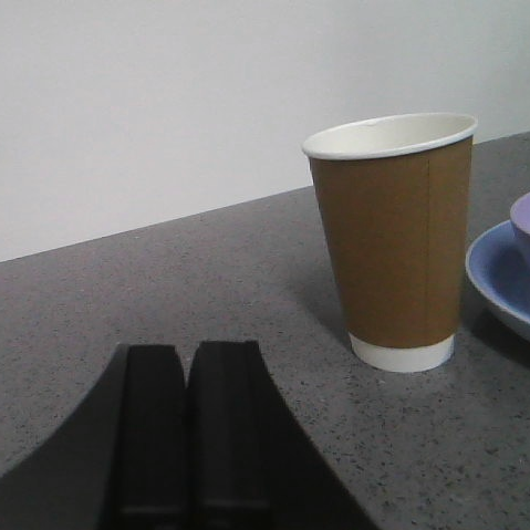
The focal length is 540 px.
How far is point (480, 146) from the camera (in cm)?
71.3
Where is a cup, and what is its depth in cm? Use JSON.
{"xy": [394, 238], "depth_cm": 27.4}
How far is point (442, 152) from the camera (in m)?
0.253
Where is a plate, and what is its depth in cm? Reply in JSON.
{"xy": [501, 277], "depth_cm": 35.1}
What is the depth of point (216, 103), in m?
0.654
